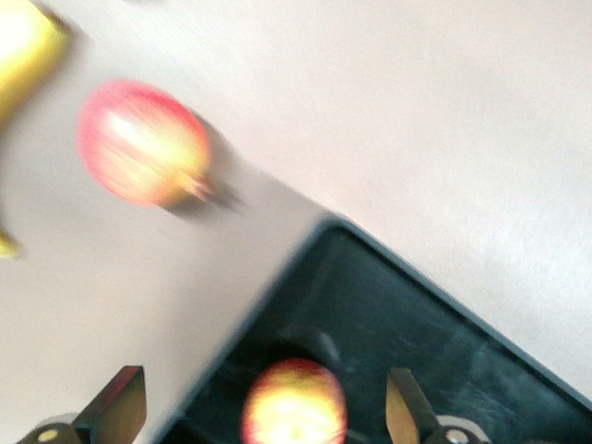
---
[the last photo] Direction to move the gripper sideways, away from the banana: right.
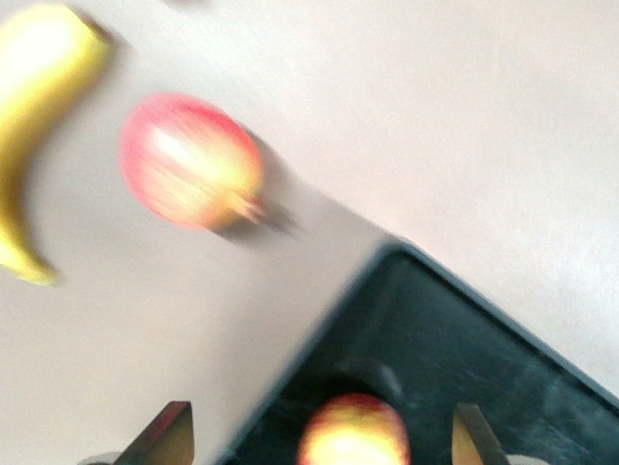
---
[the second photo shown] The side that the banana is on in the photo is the left.
